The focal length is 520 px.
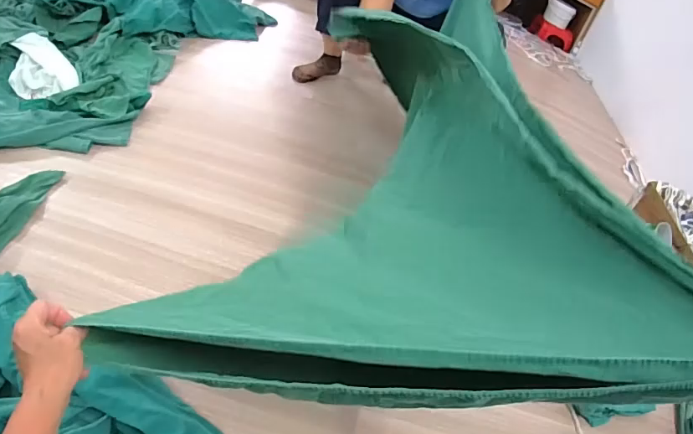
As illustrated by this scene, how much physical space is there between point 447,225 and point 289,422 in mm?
404

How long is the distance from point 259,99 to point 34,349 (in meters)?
1.27

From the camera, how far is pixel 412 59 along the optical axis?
4.027ft

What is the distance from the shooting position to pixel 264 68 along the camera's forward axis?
170.7 cm

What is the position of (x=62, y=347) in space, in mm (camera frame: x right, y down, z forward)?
(-246, 106, 388)

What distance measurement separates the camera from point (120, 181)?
1.11 m

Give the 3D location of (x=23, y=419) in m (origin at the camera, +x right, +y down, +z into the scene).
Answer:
(-0.251, 0.148, 0.319)

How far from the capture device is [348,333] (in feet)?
1.55

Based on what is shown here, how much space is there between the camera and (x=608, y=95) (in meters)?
1.98

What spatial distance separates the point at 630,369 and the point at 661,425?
0.89m

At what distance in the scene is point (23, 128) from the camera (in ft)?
3.67

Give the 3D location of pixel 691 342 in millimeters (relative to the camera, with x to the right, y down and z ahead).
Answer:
(320, 97, 386)

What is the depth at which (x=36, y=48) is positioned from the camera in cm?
132.5

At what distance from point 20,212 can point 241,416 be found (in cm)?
64.9

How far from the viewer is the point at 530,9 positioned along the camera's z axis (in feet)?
8.01

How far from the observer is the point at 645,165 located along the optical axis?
1645 millimetres
